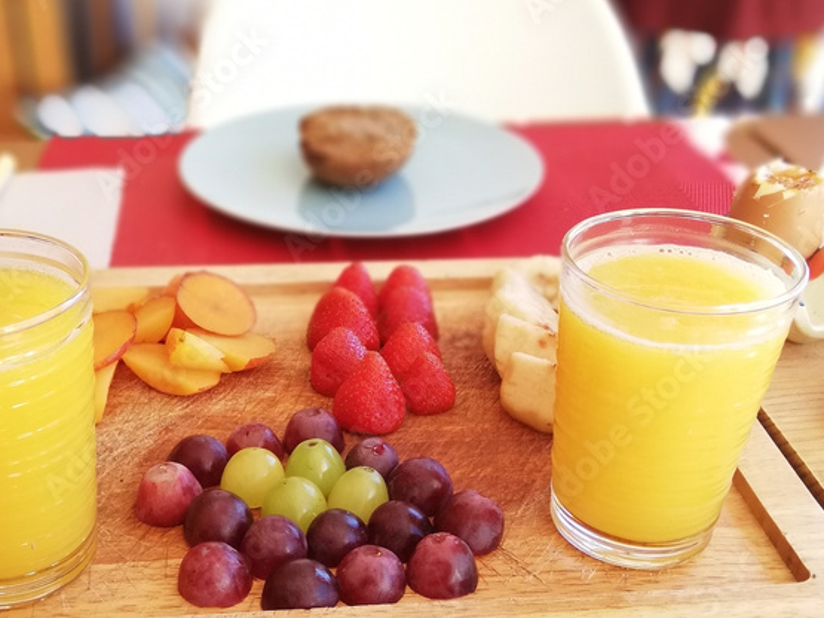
Operator: Give the true size of the red placemat at (527, 229) along its longest axis. Answer in centimeters. Round it. Return JSON.
Robot: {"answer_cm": 39}
Operator: Which one's further back, the red placemat at (527, 229) or the peach slice at (167, 370)? Return JSON.
Robot: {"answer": "red placemat"}
Operator: Could you estimate how far the light blue plate at (397, 207) is from the camera in centimeters? Round it. Return JSON.
Robot: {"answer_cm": 78}
